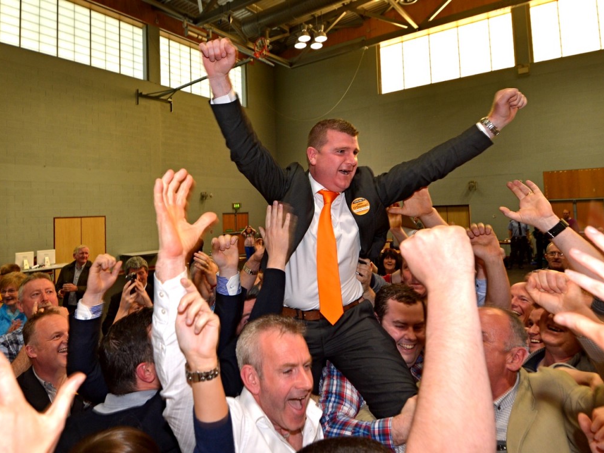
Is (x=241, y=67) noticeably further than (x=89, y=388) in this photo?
Yes

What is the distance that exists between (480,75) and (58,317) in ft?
44.4

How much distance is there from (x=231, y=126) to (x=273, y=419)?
4.43 feet

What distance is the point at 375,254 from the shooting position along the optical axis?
253 cm

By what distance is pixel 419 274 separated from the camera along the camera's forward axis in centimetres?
89

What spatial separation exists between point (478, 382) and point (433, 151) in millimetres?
1915

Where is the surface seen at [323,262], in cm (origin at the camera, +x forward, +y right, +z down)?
(228, 12, 19)

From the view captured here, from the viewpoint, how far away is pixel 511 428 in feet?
5.76

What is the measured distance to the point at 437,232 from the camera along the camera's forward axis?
88 cm

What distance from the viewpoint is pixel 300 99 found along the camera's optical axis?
16734mm

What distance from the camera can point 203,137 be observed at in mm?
14662

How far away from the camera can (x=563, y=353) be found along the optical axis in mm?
2399

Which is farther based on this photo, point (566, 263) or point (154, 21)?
point (154, 21)

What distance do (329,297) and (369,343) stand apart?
0.31 meters

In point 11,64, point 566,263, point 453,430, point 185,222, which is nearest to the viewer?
point 453,430

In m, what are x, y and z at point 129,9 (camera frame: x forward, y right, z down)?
(12.20, -4.98, -6.27)

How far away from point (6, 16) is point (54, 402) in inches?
478

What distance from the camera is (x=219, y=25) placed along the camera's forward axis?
12.6m

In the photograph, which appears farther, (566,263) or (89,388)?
(566,263)

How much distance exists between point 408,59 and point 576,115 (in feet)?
17.6

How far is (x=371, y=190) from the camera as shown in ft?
8.03

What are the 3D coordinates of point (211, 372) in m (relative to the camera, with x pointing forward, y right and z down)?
(1.21, -0.26, 0.42)

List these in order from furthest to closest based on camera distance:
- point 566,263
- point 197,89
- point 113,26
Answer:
point 197,89 > point 113,26 > point 566,263
